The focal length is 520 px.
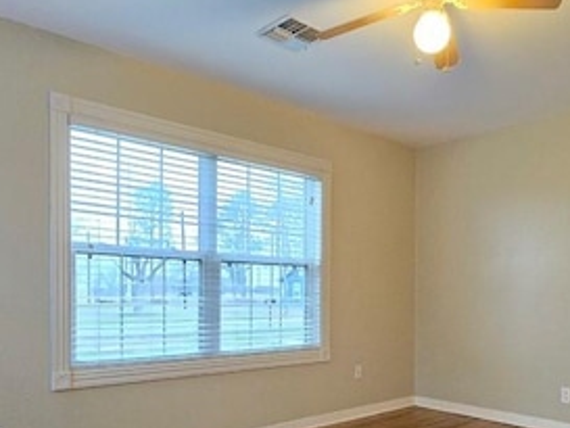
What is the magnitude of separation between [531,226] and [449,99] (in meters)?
1.28

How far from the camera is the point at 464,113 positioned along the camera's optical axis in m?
4.17

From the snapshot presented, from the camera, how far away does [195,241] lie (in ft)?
12.1

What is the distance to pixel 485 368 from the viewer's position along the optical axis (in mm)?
4271

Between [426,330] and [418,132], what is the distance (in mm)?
1864

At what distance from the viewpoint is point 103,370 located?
10.5ft

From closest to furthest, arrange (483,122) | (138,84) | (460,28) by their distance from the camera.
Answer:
(460,28) → (138,84) → (483,122)

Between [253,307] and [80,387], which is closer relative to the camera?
[80,387]

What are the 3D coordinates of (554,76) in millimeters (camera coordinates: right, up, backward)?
(1784, 873, -3388)

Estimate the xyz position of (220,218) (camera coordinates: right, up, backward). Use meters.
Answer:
(-0.42, -0.07, -3.83)

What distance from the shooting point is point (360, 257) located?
462 centimetres

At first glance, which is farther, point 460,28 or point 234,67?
point 234,67

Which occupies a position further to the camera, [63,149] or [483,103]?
[483,103]

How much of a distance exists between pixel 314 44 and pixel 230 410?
2490 mm

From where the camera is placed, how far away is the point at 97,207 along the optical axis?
11.0 feet

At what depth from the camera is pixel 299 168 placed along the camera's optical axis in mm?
4256

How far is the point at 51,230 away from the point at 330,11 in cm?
194

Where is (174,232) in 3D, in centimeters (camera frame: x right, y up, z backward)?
(-70, -17, -361)

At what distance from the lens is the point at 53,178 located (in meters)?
3.21

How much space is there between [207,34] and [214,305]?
5.66 feet

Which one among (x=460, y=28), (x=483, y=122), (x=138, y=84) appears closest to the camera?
(x=460, y=28)

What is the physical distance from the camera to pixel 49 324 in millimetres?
3072

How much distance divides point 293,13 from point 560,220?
262cm
